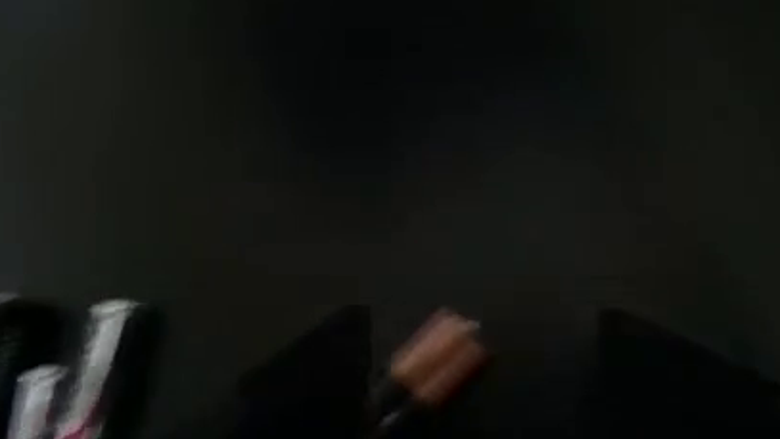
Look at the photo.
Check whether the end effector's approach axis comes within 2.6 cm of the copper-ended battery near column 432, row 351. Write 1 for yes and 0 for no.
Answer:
1
